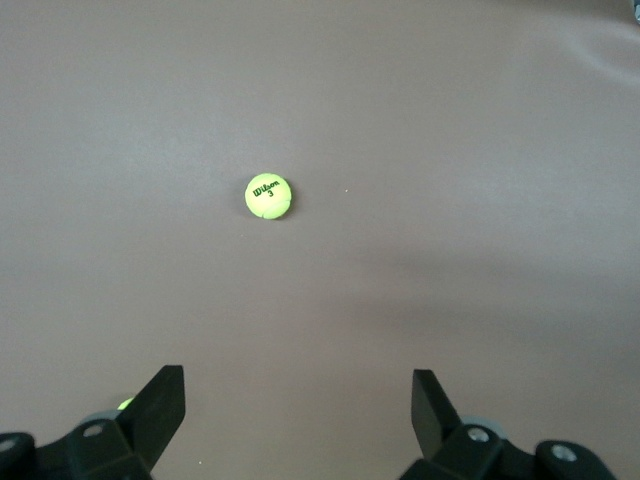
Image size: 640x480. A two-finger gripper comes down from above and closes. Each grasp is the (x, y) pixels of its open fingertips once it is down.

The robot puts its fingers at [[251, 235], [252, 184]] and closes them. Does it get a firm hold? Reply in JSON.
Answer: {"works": false, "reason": "finger_hits_object"}

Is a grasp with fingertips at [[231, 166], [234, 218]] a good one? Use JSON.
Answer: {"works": false, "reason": "misses"}

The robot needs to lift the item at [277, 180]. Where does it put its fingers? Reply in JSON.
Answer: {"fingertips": [[266, 224], [271, 168]]}

